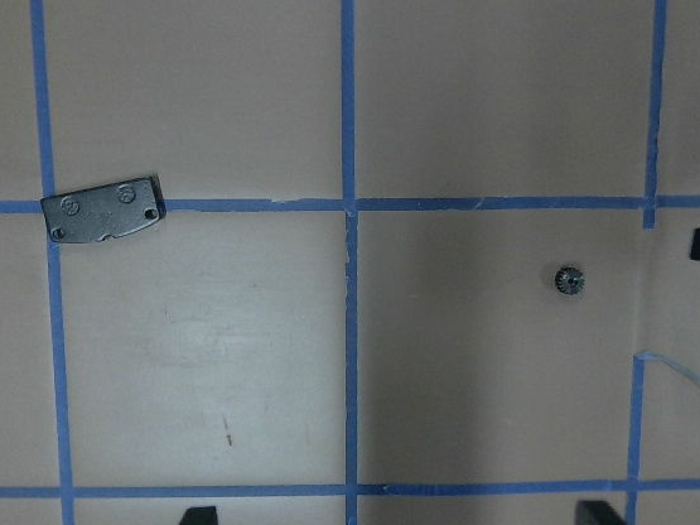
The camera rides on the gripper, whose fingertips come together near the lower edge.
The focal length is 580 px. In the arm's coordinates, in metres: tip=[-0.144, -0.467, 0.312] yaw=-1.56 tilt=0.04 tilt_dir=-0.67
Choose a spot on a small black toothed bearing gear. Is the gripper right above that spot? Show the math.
Small black toothed bearing gear: at (569, 280)
Where the gripper would land: (357, 341)
Offset right in the image ≈ 0.173 m
Offset up in the image ≈ 0.045 m
Image right, in the arm's axes = (cos(yaw), sin(yaw)) = (cos(-1.56), sin(-1.56)) = (0.011, -1.000)
Image up, in the arm's axes = (-sin(yaw), cos(yaw)) = (1.000, 0.011)
Move = offset right · image right + offset up · image up = 0.173 · (0.011, -1.000) + 0.045 · (1.000, 0.011) = (0.047, -0.173) m
Goal = tip + move = (-0.144, -0.467) + (0.047, -0.173) = (-0.097, -0.640) m
Distance to move = √(0.047² + (-0.173)²) = 0.179 m
Lined up (within 0.02 m)? 0.179 ≥ 0.02, so no
